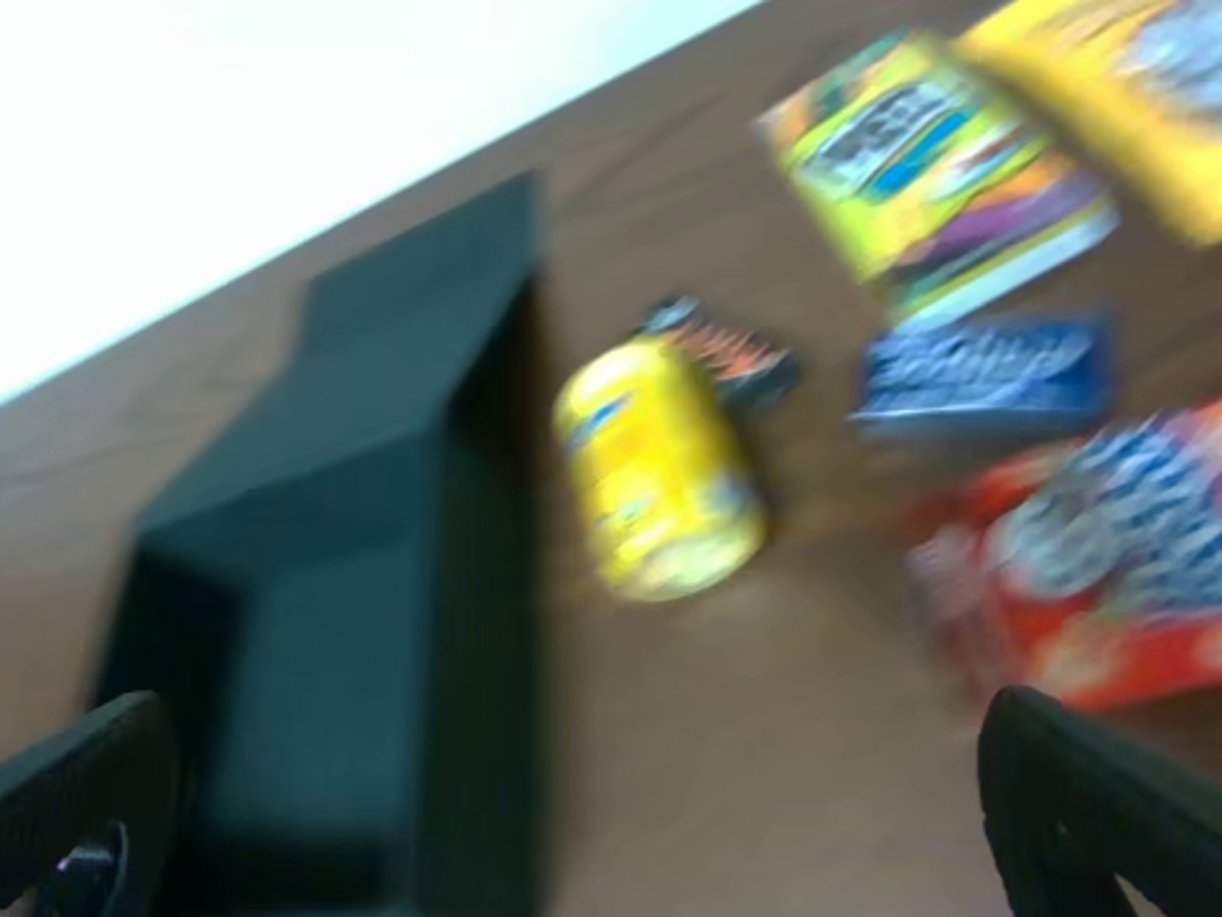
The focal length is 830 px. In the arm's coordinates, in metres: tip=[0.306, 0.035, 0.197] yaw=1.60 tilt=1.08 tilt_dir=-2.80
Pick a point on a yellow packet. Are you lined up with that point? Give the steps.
Yellow packet: at (1220, 90)
Going straight down, the gripper lands at: (911, 898)
Error right in the picture ≈ 0.168 m
Error up in the picture ≈ 0.258 m
Picture right, in the arm's axes = (cos(yaw), sin(yaw)) = (cos(1.60), sin(1.60)) = (-0.029, 1.000)
Picture up, in the arm's axes = (-sin(yaw), cos(yaw)) = (-1.000, -0.029)
Move = error right × picture right + error up × picture up = 0.168 × (-0.029, 1.000) + 0.258 × (-1.000, -0.029) = (-0.263, 0.161) m
New position = tip + move = (0.306, 0.035) + (-0.263, 0.161) = (0.043, 0.196) m
Length of the move = √((-0.263)² + 0.161²) = 0.308 m
Lined up (within 0.02 m)? 0.308 ≥ 0.02, so no
